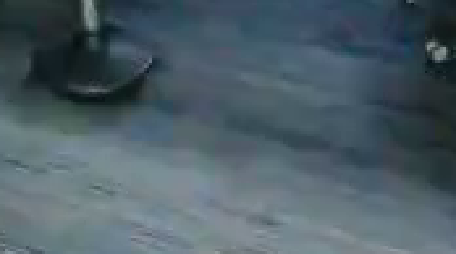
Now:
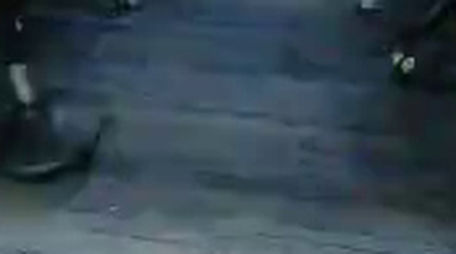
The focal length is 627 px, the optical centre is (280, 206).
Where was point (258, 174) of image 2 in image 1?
[287, 127]
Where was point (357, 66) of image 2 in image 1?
[392, 49]
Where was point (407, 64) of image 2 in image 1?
[440, 53]
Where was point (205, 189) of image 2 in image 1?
[238, 132]
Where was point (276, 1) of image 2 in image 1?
out of view
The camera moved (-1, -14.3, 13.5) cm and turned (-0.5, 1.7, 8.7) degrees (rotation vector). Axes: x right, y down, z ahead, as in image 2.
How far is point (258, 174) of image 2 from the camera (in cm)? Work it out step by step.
Match in image 1: (287, 127)
Lens distortion: small
Without the rotation = (287, 127) rotated by (0.5, -1.7, -8.7) degrees = (256, 123)
Disparity in y = 123 - 174 = -51 px
Pixels from centre = 123 - 206 = -83 px
Depth = (focal length * move down - pixels from centre * move ahead) / disparity = (627 * (-14.3) - (-83) * 13.5) / (-51) = (-8966.1 - (-1120.5)) / (-51) = -7845.6 / (-51) = 153.8 cm
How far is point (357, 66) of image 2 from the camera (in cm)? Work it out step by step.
Match in image 1: (392, 49)
Lens distortion: small
Without the rotation = (392, 49) rotated by (0.5, -1.7, -8.7) degrees = (348, 30)
Disparity in y = 30 - 66 = -36 px
Pixels from centre = 30 - 206 = -176 px
Depth = (focal length * move down - pixels from centre * move ahead) / disparity = (627 * (-14.3) - (-176) * 13.5) / (-36) = (-8966.1 - (-2376)) / (-36) = -6590.1 / (-36) = 183.1 cm
